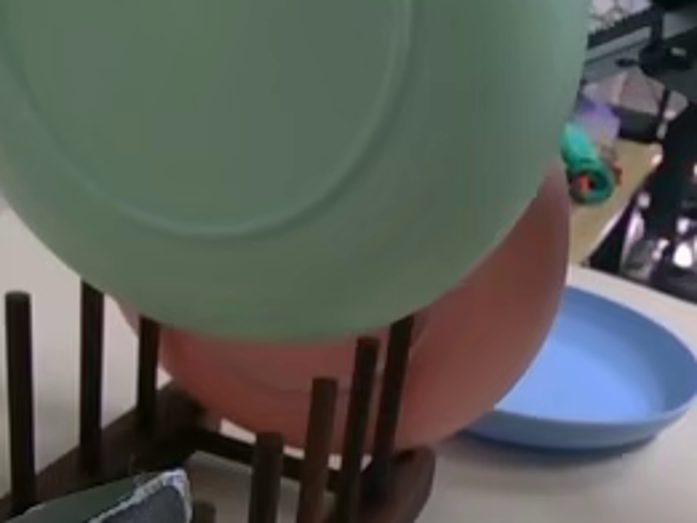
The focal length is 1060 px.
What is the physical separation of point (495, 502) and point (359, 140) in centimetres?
23.5

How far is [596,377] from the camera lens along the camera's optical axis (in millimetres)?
551

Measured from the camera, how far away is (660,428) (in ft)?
1.573

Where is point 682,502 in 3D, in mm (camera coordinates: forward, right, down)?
(438, 144, 104)

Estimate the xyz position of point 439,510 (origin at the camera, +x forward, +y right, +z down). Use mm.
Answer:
(404, 35, 98)

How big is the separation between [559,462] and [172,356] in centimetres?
17.6

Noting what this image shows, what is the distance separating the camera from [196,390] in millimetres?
408

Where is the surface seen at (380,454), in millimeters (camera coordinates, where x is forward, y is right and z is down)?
(373, 11, 69)

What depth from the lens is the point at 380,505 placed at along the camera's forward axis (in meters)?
0.374

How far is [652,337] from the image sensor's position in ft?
1.922

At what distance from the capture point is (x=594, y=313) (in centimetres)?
62.5

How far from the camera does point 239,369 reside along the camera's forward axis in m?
0.397

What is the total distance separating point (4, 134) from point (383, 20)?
98 millimetres

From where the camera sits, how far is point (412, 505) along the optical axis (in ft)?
1.269

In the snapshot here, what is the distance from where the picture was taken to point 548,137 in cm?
24.1
